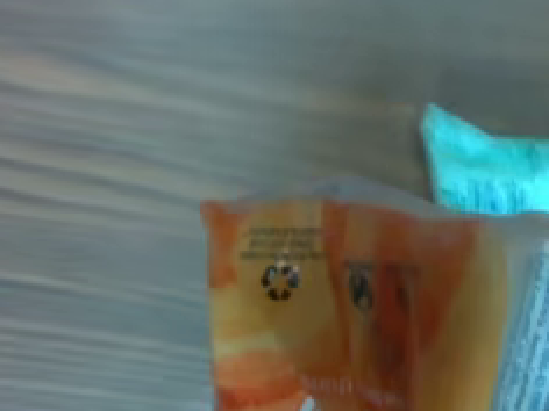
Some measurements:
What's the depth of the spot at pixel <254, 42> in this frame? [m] Estimated at 0.231 m.
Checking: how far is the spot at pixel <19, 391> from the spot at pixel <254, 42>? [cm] About 13.8 cm.
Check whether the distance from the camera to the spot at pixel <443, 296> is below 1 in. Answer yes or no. no
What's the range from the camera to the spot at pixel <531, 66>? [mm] I'd say 223 mm.
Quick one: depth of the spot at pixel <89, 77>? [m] 0.238 m.
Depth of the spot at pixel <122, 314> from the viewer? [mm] Close to 257 mm.
